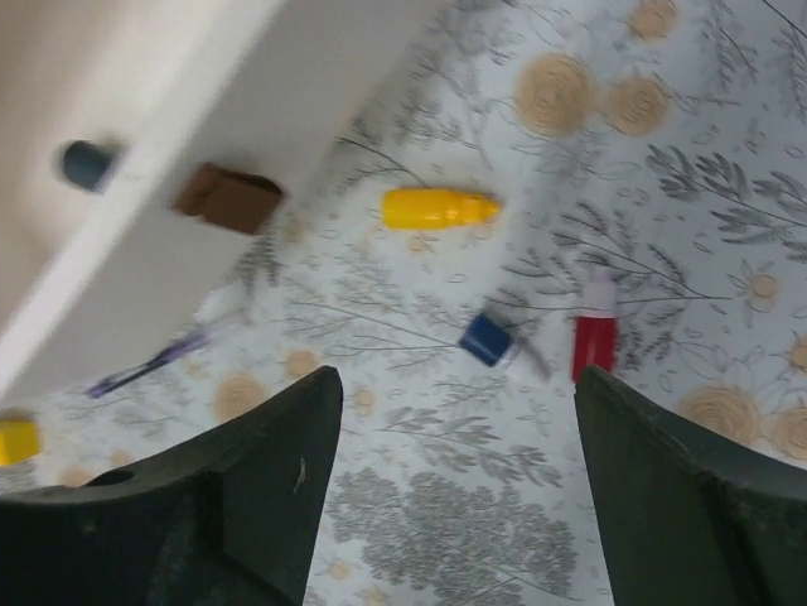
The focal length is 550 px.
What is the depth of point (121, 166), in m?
0.164
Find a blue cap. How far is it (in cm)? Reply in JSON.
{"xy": [487, 340], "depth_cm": 27.9}
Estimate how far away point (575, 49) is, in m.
0.262
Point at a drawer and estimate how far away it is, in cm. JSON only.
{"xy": [71, 272], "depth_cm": 17.6}
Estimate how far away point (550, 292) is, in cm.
28.3
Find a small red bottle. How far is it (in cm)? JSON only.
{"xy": [598, 325], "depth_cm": 26.4}
